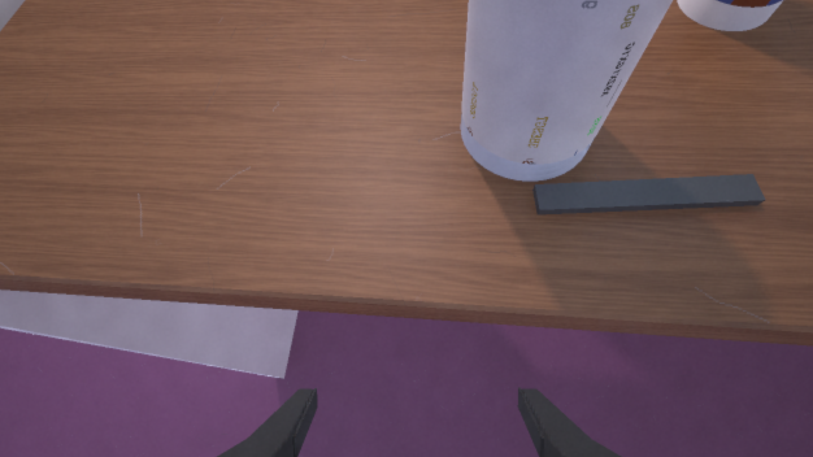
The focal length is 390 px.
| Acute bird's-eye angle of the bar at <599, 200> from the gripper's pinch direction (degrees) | 0° |
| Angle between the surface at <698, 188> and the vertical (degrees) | 90° |
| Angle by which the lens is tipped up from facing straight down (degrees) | 25° |
